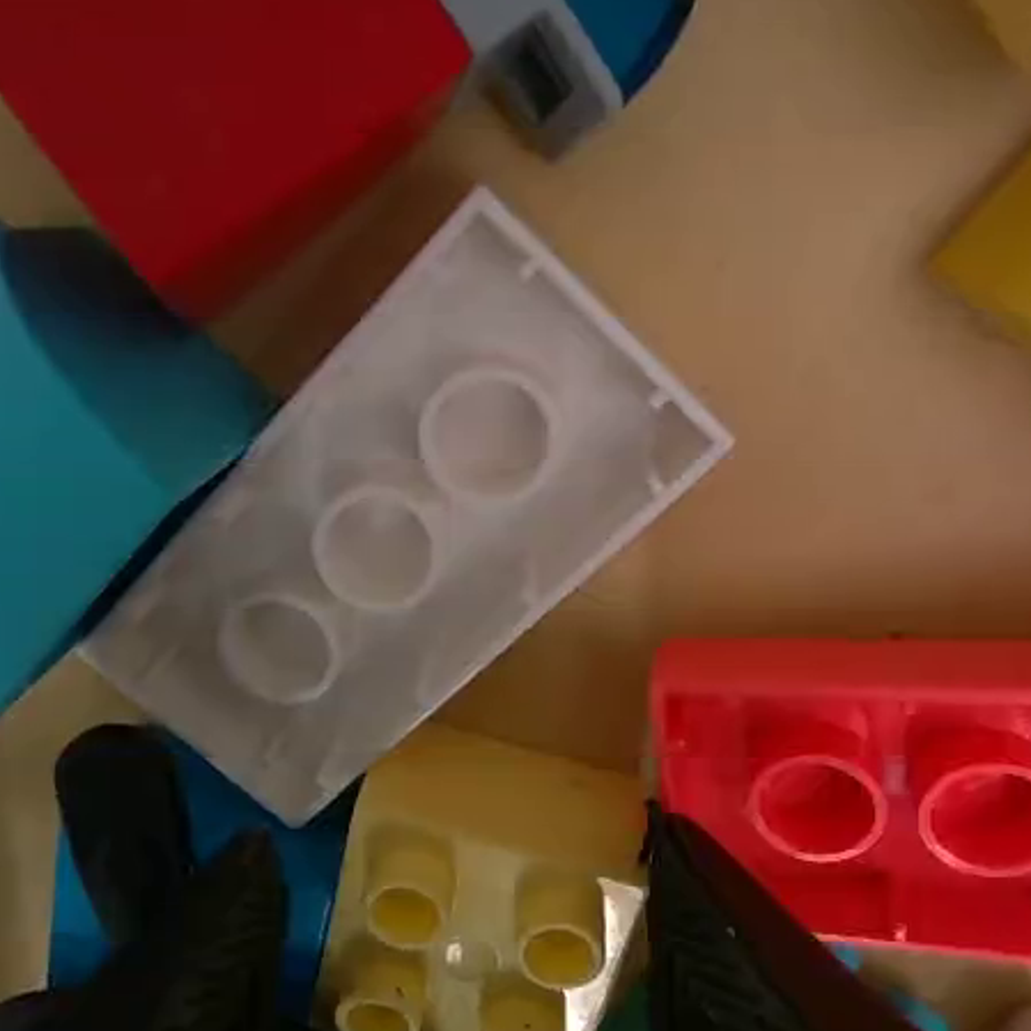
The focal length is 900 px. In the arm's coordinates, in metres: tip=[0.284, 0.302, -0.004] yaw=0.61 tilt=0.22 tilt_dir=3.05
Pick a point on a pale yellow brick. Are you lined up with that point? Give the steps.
Pale yellow brick: pixel (487, 825)
Going straight down, the gripper lands at: (465, 871)
Offset right in the picture ≈ 0.002 m
Offset up in the picture ≈ 0.005 m
Picture right, in the arm's axes = (cos(yaw), sin(yaw)) = (cos(0.61), sin(0.61)) = (0.820, 0.573)
Picture up, in the arm's axes = (-sin(yaw), cos(yaw)) = (-0.573, 0.820)
Move = offset right × picture right + offset up × picture up = 0.002 × (0.820, 0.573) + 0.005 × (-0.573, 0.820) = (-0.001, 0.005) m
Goal = tip + move = (0.284, 0.302) + (-0.001, 0.005) = (0.283, 0.307) m
Length of the move = √((-0.001)² + 0.005²) = 0.005 m
Lined up (within 0.02 m)? 0.005 < 0.02, so yes
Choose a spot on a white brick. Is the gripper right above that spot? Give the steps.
White brick: pixel (407, 504)
Going straight down, the gripper lands at: (465, 871)
Offset right in the picture ≈ -0.006 m
Offset up in the picture ≈ 0.040 m
Picture right, in the arm's axes = (cos(yaw), sin(yaw)) = (cos(0.61), sin(0.61)) = (0.820, 0.573)
Picture up, in the arm's axes = (-sin(yaw), cos(yaw)) = (-0.573, 0.820)
Move = offset right × picture right + offset up × picture up = -0.006 × (0.820, 0.573) + 0.040 × (-0.573, 0.820) = (-0.028, 0.029) m
Goal = tip + move = (0.284, 0.302) + (-0.028, 0.029) = (0.256, 0.331) m
Length of the move = √((-0.028)² + 0.029²) = 0.040 m
Lined up (within 0.02 m)? 0.040 ≥ 0.02, so no
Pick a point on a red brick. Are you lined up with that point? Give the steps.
Red brick: pixel (924, 791)
Going straight down, the gripper lands at: (465, 871)
Offset right in the picture ≈ 0.045 m
Offset up in the picture ≈ 0.011 m
Picture right, in the arm's axes = (cos(yaw), sin(yaw)) = (cos(0.61), sin(0.61)) = (0.820, 0.573)
Picture up, in the arm's axes = (-sin(yaw), cos(yaw)) = (-0.573, 0.820)
Move = offset right × picture right + offset up × picture up = 0.045 × (0.820, 0.573) + 0.011 × (-0.573, 0.820) = (0.031, 0.035) m
Goal = tip + move = (0.284, 0.302) + (0.031, 0.035) = (0.315, 0.337) m
Length of the move = √(0.031² + 0.035²) = 0.047 m
Lined up (within 0.02 m)? 0.047 ≥ 0.02, so no
